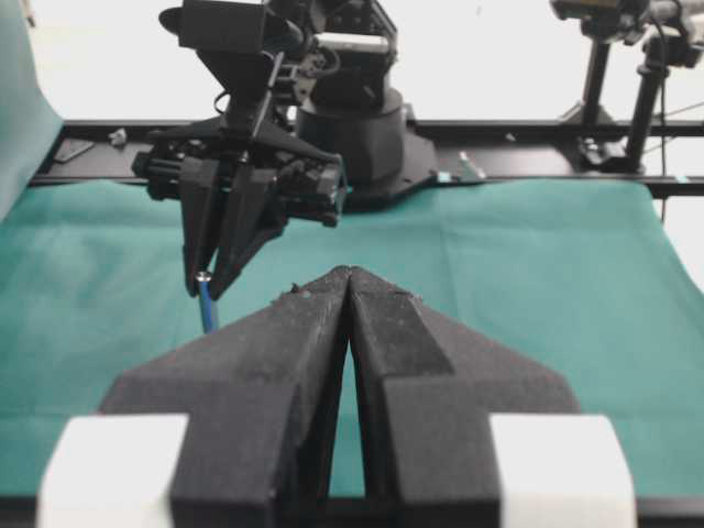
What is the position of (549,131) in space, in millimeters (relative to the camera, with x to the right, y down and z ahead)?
(239, -146, 795)

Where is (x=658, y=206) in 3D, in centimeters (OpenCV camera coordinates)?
(32.3, -5.4, 70.6)

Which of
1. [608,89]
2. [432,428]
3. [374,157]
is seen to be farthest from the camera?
[608,89]

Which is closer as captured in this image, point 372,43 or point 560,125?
point 372,43

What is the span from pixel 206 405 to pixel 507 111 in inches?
34.87

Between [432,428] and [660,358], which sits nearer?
[432,428]

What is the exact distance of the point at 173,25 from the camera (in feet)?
1.164

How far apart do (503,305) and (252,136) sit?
0.256 metres

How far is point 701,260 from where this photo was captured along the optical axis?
0.620 meters

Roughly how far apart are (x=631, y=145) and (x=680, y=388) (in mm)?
349

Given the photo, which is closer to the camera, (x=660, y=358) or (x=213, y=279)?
(x=213, y=279)

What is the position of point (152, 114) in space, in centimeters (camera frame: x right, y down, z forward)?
(-23.0, -17.8, 86.0)

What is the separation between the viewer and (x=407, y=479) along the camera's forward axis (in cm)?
5.1

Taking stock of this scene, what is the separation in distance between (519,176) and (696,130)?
0.266 meters

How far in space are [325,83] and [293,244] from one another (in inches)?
5.99

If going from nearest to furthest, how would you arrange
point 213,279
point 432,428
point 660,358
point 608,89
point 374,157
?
point 432,428, point 213,279, point 660,358, point 374,157, point 608,89

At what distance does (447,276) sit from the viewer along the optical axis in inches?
22.59

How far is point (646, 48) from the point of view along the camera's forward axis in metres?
0.696

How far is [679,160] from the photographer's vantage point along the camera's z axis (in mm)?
771

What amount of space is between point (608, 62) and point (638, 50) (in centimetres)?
3.2

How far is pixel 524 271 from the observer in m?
0.583

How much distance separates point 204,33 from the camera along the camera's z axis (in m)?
0.345

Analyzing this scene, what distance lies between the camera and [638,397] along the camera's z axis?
1.549 feet
